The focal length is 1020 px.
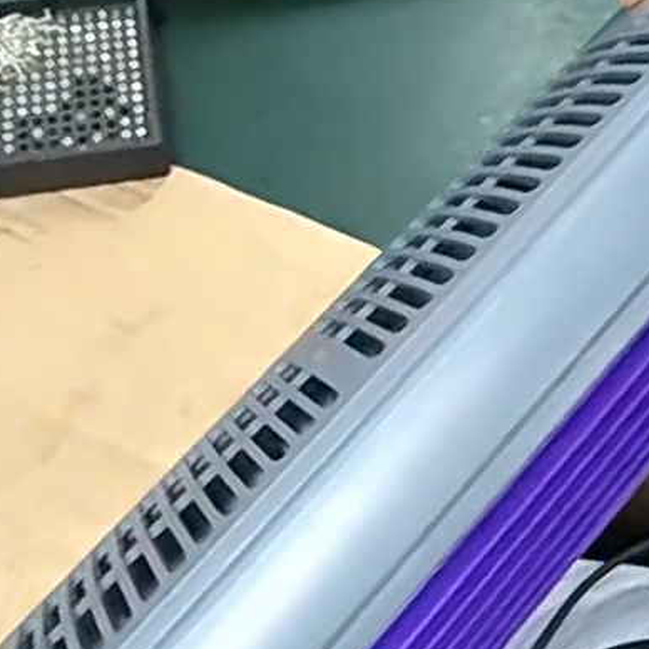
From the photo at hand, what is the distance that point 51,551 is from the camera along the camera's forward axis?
0.375m

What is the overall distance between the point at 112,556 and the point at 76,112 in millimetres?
239

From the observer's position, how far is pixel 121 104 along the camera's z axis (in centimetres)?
42.1

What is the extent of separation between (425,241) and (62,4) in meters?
0.268

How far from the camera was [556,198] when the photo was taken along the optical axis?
0.219m

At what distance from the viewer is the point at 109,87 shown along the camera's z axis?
0.423 meters

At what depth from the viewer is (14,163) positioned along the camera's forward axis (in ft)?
1.348

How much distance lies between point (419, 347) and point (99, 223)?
0.762 ft

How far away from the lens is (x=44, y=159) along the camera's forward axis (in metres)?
0.412

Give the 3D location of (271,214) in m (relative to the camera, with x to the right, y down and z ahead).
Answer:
(-0.021, -0.045, 0.410)

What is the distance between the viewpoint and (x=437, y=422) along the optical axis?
0.687 feet

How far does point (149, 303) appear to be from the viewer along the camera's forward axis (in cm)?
40.1

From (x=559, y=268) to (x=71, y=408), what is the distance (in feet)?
0.752

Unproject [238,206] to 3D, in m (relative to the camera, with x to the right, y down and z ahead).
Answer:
(-0.035, -0.049, 0.413)

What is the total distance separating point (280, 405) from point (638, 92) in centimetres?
10.7

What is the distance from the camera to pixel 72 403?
1.279 feet

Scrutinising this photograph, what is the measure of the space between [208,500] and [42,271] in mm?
213

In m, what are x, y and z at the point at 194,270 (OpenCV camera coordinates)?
(-0.051, -0.023, 0.405)
